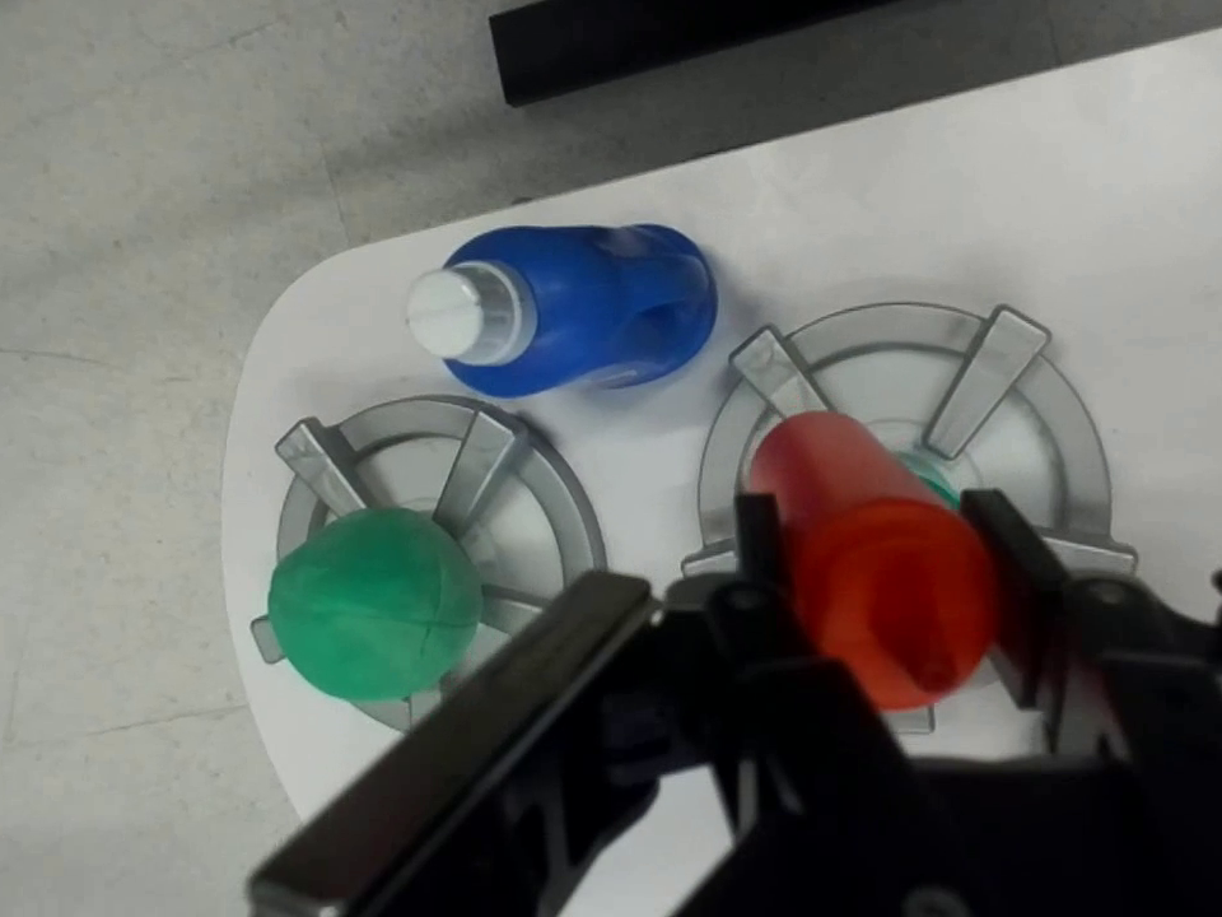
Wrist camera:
Can you estimate how wide the bottle near (559, 303) actually is? (Unit: mm) Answer in a sentence. The width across the bottle near (559, 303) works out to 41 mm.
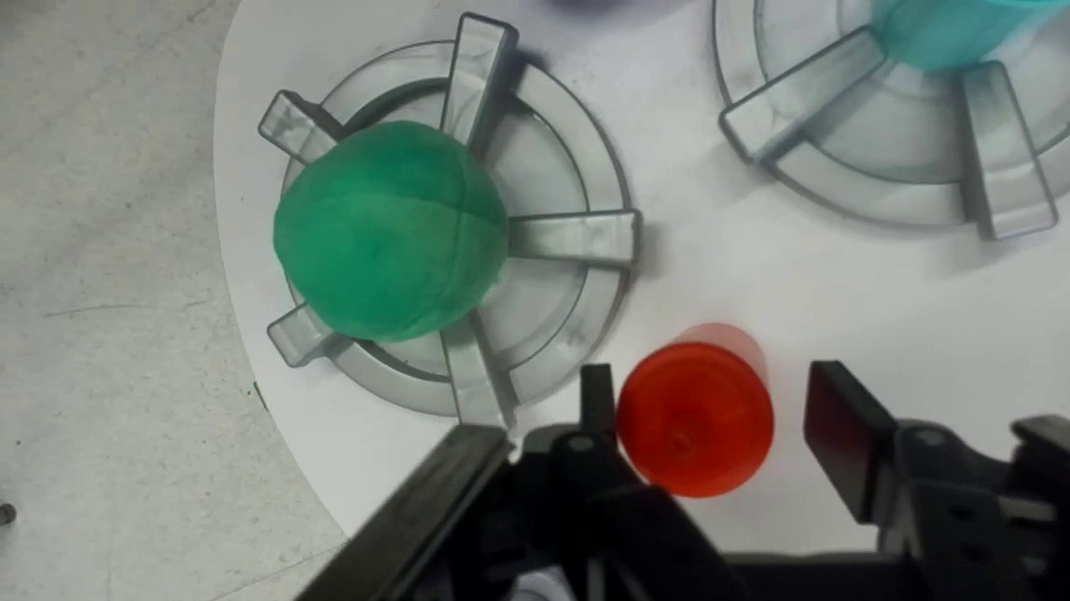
Can you estimate how wide the green ball actually is? (Unit: mm) Answer in a sentence. The width across the green ball works out to 61 mm.
